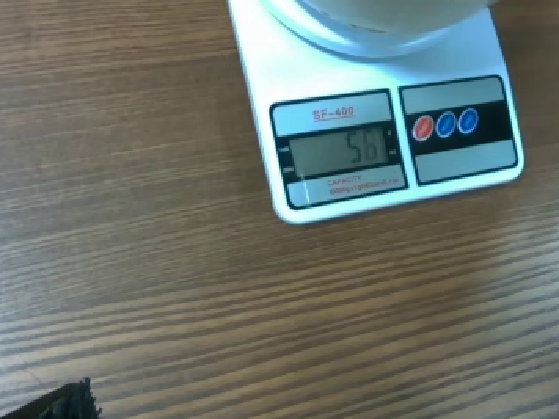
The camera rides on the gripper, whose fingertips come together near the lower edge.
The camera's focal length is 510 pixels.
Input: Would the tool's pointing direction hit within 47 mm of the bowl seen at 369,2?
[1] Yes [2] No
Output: [2] No
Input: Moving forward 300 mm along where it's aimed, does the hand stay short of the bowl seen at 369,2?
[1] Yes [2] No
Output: [2] No
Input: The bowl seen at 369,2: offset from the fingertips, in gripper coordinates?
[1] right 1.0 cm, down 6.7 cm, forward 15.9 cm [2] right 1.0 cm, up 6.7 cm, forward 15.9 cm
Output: [2] right 1.0 cm, up 6.7 cm, forward 15.9 cm
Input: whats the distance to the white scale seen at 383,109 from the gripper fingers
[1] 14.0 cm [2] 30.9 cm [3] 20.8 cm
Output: [3] 20.8 cm
